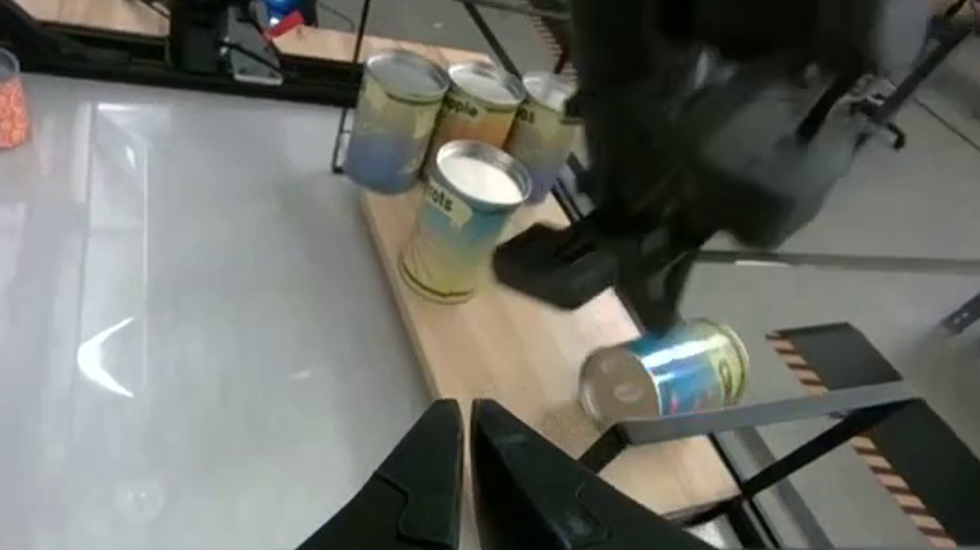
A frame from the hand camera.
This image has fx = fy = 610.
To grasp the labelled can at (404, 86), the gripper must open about 6.1 centimetres.
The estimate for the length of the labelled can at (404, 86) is 11.1 centimetres.
